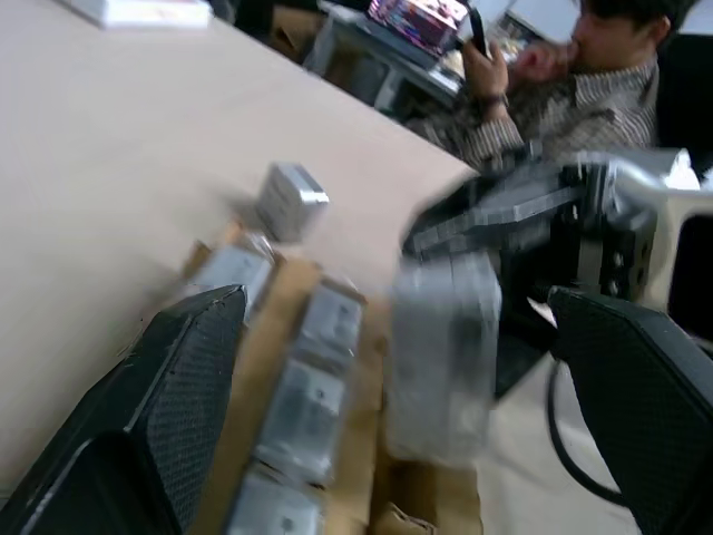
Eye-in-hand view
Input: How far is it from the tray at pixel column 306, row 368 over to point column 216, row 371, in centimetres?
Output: Looks like 8.2 cm.
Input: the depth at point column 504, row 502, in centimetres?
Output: About 21.1 cm.
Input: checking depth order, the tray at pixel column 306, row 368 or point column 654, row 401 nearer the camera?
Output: Point column 654, row 401 is nearer the lens.
